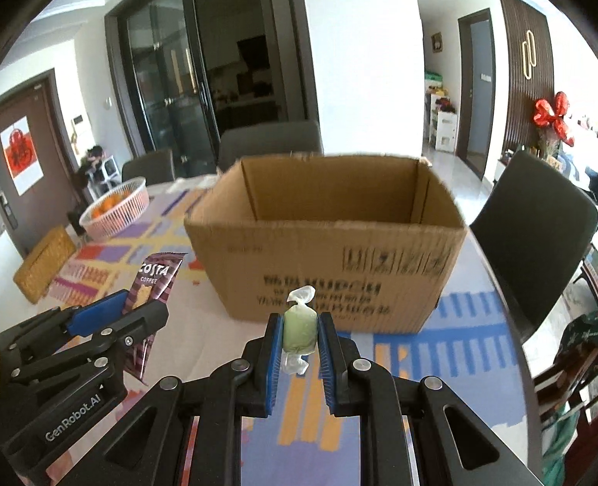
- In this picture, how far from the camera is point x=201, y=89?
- Judging by eye, point x=201, y=89 is 1.28 m from the camera.
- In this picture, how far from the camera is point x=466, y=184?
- Judging by eye, point x=466, y=184 is 2.07 m from the camera.
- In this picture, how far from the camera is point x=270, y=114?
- Judging by eye, point x=270, y=114 is 3.03 m from the camera.
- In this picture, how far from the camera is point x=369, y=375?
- Judging by eye, point x=369, y=375 is 0.06 m from the camera.
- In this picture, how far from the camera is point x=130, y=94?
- Judging by eye, point x=130, y=94 is 1.30 m from the camera.
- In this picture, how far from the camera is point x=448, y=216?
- Judging by eye, point x=448, y=216 is 0.18 m from the camera.
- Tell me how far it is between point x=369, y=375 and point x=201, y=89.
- The estimated distance from point x=201, y=89 to point x=369, y=375 is 1.78 m.
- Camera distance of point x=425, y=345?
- Point x=425, y=345 sits 0.22 m from the camera.
